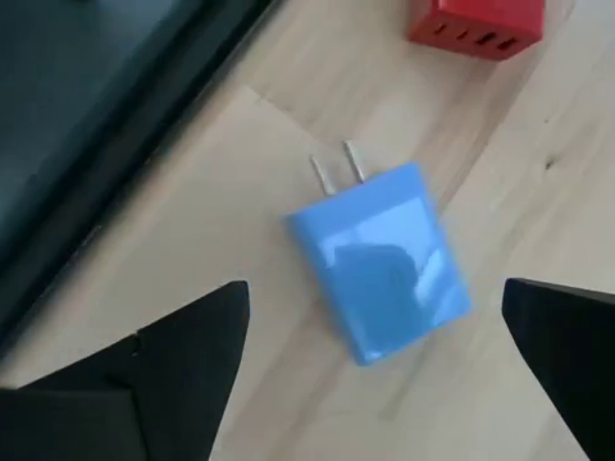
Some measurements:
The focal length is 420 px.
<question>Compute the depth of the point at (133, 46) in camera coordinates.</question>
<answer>0.146 metres or so.</answer>
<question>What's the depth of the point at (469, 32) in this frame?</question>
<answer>I'd say 0.150 metres.</answer>
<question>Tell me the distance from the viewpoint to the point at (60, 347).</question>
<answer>About 0.146 metres.</answer>
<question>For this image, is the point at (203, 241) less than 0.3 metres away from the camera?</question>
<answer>Yes</answer>
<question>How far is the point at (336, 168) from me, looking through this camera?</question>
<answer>The camera is 0.159 metres from the point at (336, 168).</answer>
